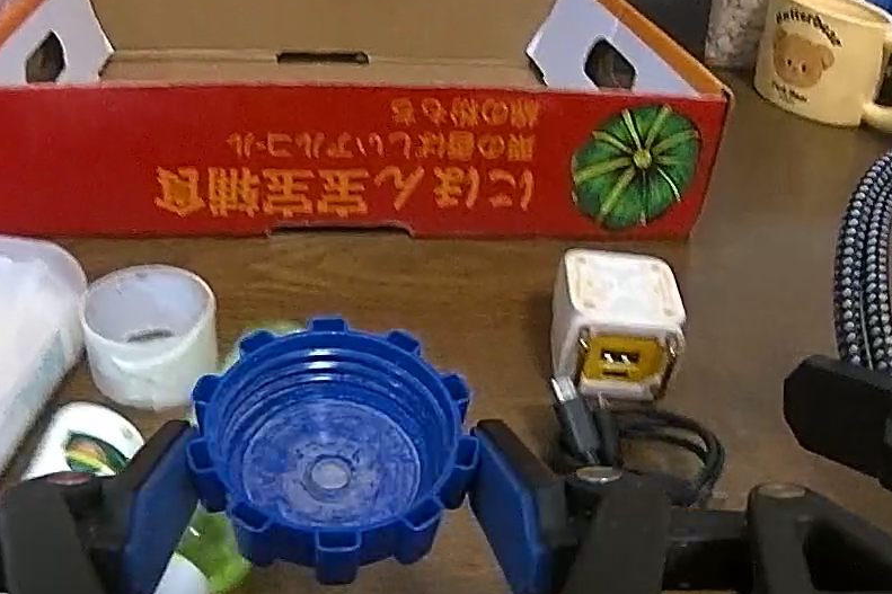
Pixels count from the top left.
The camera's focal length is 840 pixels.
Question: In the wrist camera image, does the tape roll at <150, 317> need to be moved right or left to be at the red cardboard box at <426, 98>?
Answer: right

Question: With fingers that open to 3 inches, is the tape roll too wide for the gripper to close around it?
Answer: nope

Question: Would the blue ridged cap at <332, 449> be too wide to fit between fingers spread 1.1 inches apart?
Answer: yep

